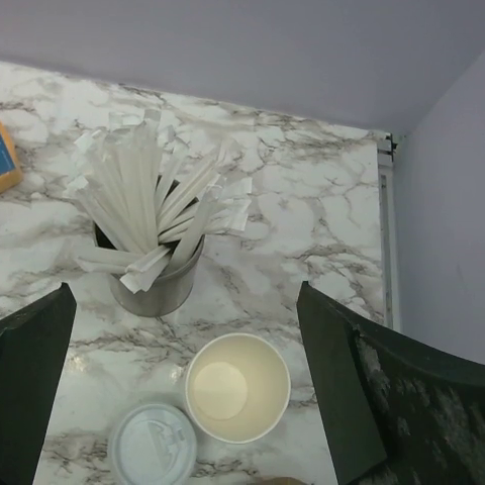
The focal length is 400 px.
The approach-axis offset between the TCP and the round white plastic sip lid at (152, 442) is 3.0 centimetres.
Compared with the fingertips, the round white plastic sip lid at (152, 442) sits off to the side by 4.6 centimetres left.
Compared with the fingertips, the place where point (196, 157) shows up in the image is higher.
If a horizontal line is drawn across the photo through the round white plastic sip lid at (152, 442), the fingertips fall above it.
